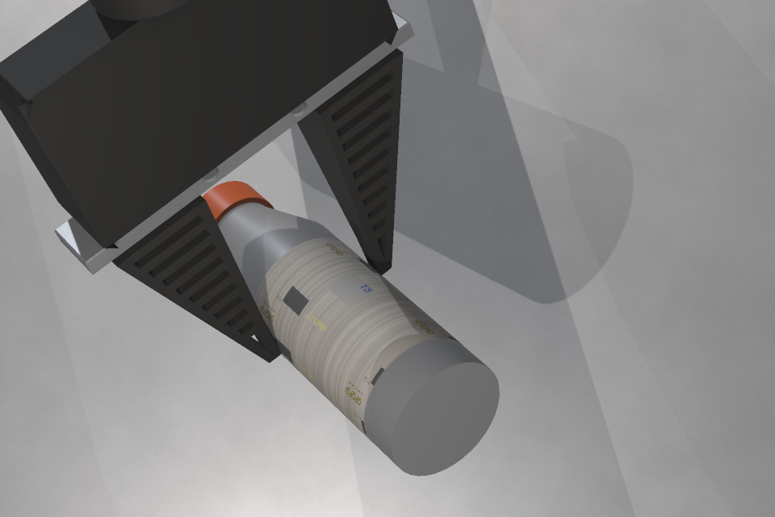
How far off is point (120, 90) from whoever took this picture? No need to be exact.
51 cm
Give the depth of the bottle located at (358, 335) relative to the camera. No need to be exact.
59 cm
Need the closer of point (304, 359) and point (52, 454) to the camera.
point (304, 359)
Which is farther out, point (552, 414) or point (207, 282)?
point (552, 414)
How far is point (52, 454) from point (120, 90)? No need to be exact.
36 cm
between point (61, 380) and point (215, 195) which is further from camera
point (61, 380)
